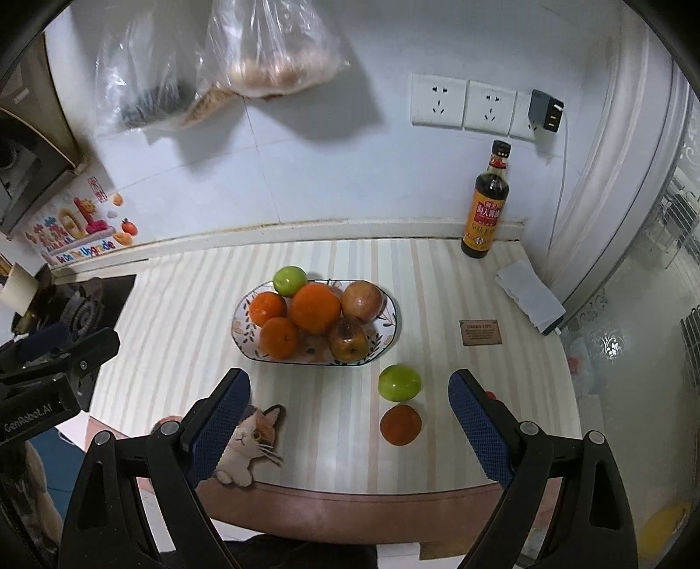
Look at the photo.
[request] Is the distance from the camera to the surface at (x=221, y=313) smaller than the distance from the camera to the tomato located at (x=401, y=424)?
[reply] No.
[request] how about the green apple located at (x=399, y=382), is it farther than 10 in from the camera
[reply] Yes.
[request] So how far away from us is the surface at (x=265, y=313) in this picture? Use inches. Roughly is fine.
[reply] About 16 in.
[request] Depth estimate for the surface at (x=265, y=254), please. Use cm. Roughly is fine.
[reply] About 57 cm.
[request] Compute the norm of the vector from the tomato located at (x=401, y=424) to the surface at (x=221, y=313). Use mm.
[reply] About 383 mm.
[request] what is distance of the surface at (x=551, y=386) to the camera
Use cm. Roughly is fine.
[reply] About 34 cm.
